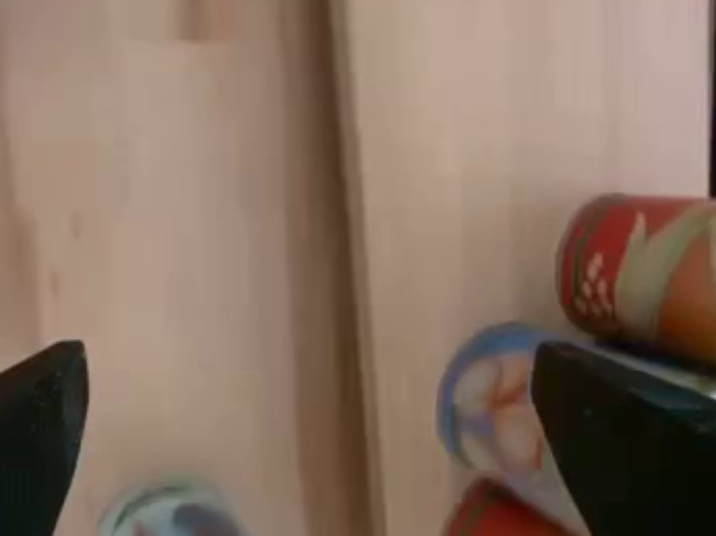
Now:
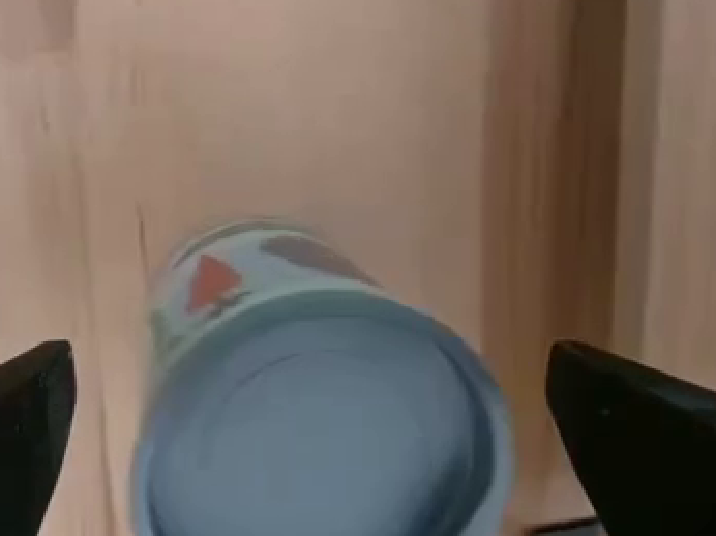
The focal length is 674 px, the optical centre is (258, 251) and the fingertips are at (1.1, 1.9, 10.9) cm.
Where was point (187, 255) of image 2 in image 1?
[124, 515]
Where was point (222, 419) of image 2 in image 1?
out of view
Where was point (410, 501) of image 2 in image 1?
out of view
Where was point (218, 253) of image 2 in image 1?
[147, 525]
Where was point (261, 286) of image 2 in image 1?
out of view
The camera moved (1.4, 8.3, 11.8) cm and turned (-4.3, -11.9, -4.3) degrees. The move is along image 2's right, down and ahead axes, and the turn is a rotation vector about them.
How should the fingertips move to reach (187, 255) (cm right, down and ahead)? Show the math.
Match in image 1: (124, 515)
Lens distortion: small
Corrected for the turn = (124, 515) rotated by (4.3, 11.9, 4.3) degrees = (251, 448)
Parallax in y = 448 - 255 = 193 px
Pixels from centre = 448 - 251 = 197 px
Depth = (focal length * move down - pixels from centre * move ahead) / parallax = (674 * 8.3 - 197 * 11.8) / 193 = (5594.2 - 2324.6) / 193 = 3269.6 / 193 = 16.9 cm
Right of the camera = (x - centre x) * depth / focal length = (187 - 258) * 16.9 / 674 = -1.8 cm
Down from the camera = (y - centre y) * depth / focal length = (255 - 251) * 16.9 / 674 = 0.1 cm
From the fingertips = (right, down, depth) - fingertips = (-1.8, 0.1, 16.9) - (1.1, 1.9, 10.9) = (-2.9, -1.8, 6.0) cm
Between the fingers? no
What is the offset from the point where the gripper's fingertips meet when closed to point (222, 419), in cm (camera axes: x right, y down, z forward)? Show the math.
Match in image 1: out of view, so can't triangulate
Depth by eye ~ 10.5 cm
Right of the camera = (x - centre x) * depth / focal length = (222 - 258) * 10.5 / 674 = -0.6 cm
Down from the camera = (y - centre y) * depth / focal length = (419 - 251) * 10.5 / 674 = 2.6 cm
From the fingertips = (right, down, depth) - fingertips = (-0.6, 2.6, 10.5) - (1.1, 1.9, 10.9) = (-1.7, 0.7, -0.4) cm
Between the fingers? yes
